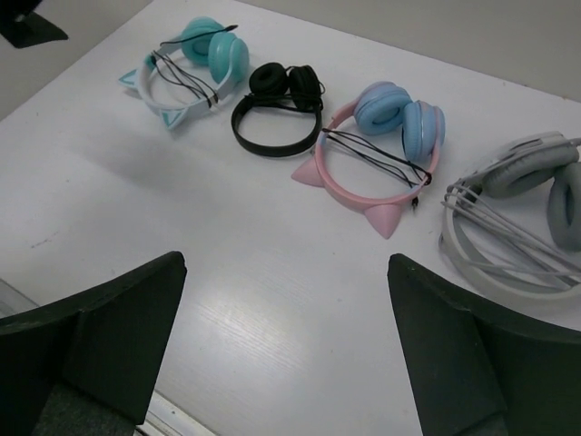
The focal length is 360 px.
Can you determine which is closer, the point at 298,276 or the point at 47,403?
the point at 47,403

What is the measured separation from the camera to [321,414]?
1.268ft

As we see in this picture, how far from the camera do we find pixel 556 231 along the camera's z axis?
1.519 ft

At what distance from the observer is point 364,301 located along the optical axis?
17.54 inches

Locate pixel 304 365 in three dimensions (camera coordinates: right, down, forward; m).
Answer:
(0.007, 0.174, 0.412)

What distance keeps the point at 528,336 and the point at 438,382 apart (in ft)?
0.13

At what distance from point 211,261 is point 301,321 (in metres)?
0.15

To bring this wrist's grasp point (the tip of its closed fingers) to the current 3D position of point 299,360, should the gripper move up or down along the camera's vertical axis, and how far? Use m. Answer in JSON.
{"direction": "down", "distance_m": 0.150}

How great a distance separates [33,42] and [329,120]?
1.333ft

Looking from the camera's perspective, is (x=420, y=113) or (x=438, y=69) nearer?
(x=420, y=113)

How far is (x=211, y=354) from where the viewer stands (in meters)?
0.42

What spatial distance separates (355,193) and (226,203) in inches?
7.48

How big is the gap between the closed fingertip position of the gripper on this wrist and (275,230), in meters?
0.35

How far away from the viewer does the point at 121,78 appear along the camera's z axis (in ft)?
2.08

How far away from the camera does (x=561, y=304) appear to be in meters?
0.43

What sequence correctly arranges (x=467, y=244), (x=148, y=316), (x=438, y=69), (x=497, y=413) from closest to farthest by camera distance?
1. (x=497, y=413)
2. (x=148, y=316)
3. (x=467, y=244)
4. (x=438, y=69)

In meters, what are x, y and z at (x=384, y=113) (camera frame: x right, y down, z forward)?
(0.128, -0.153, 0.530)

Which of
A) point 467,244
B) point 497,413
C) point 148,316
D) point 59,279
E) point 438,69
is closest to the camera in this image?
point 497,413

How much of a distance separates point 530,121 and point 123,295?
668 millimetres

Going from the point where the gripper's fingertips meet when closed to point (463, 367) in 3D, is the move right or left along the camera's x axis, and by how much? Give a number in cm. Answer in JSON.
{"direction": "right", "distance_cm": 4.4}

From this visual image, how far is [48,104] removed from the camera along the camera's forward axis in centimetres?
64.8

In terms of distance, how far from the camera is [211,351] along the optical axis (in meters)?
0.42

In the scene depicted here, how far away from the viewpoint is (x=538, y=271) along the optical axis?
0.44 m

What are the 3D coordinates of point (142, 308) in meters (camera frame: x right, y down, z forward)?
(-0.048, 0.029, 0.110)

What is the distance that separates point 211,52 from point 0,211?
411mm

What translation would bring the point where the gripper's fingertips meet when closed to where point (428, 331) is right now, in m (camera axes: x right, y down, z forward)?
(0.044, 0.015, -0.046)

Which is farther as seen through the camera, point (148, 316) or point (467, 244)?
point (467, 244)
